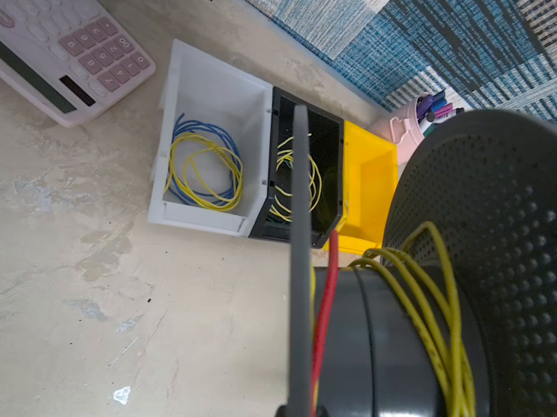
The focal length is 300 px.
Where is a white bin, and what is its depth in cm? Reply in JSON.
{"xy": [209, 90], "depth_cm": 38.1}
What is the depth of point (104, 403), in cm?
32.3
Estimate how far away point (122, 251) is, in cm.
34.7
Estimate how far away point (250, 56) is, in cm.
47.1
